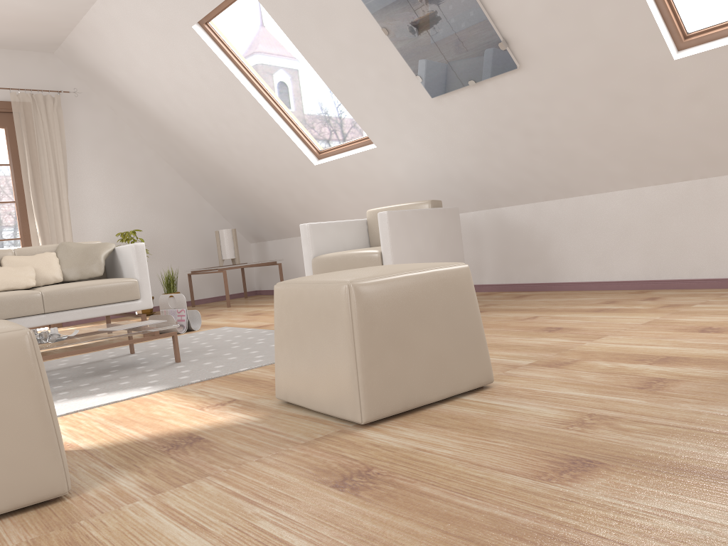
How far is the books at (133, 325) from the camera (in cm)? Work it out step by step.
Opposite edges: (98, 329), (167, 322)
Physical span ~ 34.8 cm
Span in the image = sqrt((167 - 98)**2 + (329 - 322)**2) = 69 px
Focal length ~ 630 px
Depth = focal length * physical span / span in the image = 630 * 34.8 / 69 = 317.7 cm
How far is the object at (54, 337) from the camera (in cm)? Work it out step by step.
Opposite edges: (36, 339), (69, 335)
Physical span ~ 14.7 cm
Span in the image = sqrt((69 - 36)**2 + (339 - 335)**2) = 33 px
Depth = focal length * physical span / span in the image = 630 * 14.7 / 33 = 280.6 cm
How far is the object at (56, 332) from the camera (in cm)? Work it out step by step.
Opposite edges: (49, 331), (77, 333)
Physical span ~ 13.3 cm
Span in the image = sqrt((77 - 49)**2 + (333 - 331)**2) = 28 px
Depth = focal length * physical span / span in the image = 630 * 13.3 / 28 = 299.2 cm
